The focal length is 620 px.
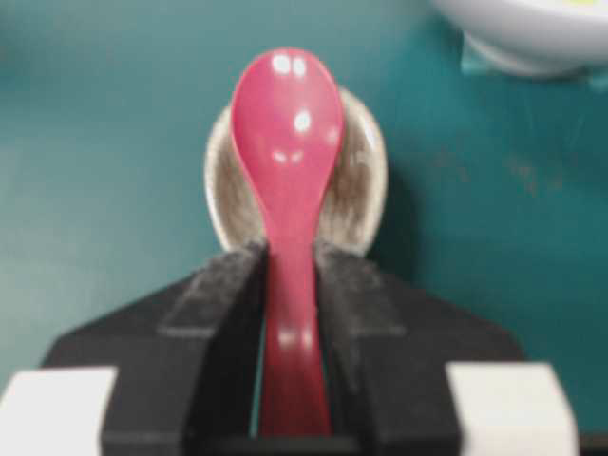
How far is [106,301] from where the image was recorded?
0.232 meters

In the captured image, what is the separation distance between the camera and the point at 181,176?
255 millimetres

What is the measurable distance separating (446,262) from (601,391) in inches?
2.69

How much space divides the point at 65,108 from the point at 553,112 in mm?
211

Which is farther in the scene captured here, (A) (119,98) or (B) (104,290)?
(A) (119,98)

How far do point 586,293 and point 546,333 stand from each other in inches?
0.90

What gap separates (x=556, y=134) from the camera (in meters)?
0.257

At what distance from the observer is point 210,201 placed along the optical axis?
220 millimetres

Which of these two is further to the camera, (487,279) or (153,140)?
(153,140)

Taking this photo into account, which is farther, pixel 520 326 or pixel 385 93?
pixel 385 93

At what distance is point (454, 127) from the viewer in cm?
26.0

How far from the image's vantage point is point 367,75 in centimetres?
27.4

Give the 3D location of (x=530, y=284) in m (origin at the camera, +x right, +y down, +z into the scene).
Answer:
(0.085, 0.017, 0.228)

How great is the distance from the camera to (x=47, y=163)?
0.850 ft

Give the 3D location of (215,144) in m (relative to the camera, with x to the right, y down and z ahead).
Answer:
(-0.031, -0.034, 0.227)

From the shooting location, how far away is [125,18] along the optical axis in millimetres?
294

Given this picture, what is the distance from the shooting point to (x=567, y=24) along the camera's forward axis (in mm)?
191

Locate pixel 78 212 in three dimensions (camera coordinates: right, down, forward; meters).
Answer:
(-0.090, -0.010, 0.249)

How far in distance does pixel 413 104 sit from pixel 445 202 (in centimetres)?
5.0

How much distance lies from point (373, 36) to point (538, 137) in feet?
0.286

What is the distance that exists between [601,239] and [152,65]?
20.4 centimetres
